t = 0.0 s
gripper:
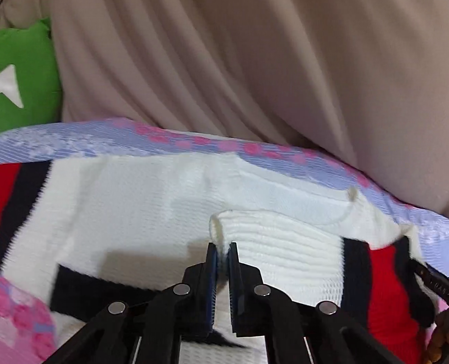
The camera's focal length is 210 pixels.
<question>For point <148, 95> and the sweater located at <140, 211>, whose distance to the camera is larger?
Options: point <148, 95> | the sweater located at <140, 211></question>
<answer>point <148, 95></answer>
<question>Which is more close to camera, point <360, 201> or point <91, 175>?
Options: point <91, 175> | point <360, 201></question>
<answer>point <91, 175></answer>
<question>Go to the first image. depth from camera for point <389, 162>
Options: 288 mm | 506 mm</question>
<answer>288 mm</answer>
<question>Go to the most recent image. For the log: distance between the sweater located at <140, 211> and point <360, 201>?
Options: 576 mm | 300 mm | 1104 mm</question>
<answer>300 mm</answer>
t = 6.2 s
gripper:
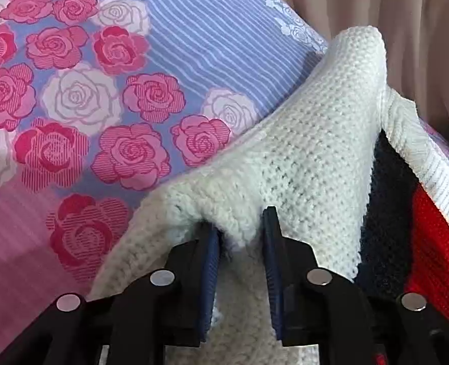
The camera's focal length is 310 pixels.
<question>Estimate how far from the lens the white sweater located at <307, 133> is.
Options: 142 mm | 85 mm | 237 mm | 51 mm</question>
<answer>142 mm</answer>
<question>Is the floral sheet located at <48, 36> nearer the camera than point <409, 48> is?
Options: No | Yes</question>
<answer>Yes</answer>
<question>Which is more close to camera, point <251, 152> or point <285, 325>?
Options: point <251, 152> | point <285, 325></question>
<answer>point <285, 325></answer>
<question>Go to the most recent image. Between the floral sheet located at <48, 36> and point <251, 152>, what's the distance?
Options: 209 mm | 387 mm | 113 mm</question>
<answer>113 mm</answer>
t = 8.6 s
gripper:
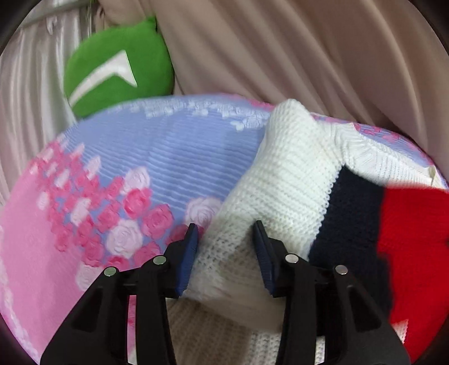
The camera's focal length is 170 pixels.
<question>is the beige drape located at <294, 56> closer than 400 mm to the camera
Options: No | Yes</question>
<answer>Yes</answer>
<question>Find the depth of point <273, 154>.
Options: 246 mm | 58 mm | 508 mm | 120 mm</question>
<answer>120 mm</answer>
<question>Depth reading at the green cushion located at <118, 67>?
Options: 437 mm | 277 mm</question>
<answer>277 mm</answer>
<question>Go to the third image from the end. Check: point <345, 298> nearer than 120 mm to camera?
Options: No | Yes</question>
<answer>No</answer>
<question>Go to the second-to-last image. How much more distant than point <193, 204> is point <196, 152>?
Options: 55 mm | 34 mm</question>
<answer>34 mm</answer>
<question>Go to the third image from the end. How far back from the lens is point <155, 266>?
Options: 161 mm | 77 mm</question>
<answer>161 mm</answer>
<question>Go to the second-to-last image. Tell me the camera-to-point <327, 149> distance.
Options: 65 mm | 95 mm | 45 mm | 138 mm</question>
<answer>138 mm</answer>
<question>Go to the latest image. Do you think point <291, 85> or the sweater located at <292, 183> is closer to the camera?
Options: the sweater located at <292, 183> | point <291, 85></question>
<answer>the sweater located at <292, 183></answer>
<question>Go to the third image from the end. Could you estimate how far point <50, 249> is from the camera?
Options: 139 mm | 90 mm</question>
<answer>139 mm</answer>
